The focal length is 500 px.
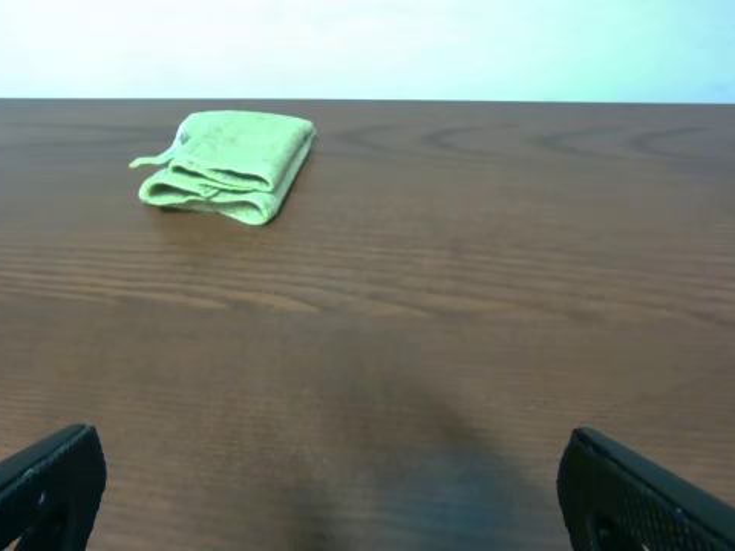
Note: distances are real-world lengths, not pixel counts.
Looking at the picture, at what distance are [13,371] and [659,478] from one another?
0.33m

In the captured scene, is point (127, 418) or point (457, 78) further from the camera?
point (457, 78)

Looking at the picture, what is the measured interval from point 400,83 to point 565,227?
303 millimetres

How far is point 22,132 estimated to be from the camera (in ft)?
1.71

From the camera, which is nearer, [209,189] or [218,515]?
[218,515]

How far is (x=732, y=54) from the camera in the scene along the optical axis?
580 millimetres

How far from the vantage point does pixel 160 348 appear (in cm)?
29.7

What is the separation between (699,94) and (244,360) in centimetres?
61.5

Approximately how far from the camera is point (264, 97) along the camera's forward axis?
619 mm

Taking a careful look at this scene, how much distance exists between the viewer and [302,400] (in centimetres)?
27.4

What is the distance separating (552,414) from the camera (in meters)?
0.27

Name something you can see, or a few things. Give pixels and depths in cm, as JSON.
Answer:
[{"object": "cloth", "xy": [228, 166], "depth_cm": 38.9}]

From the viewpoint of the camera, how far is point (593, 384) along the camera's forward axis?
289 millimetres

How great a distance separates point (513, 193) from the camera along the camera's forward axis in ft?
1.44

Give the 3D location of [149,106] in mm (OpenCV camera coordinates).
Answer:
(-264, -204, 579)

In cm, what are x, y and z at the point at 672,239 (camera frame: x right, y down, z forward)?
(23.0, -2.7, 39.4)

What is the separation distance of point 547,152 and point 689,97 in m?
0.24

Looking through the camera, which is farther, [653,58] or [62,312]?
[653,58]
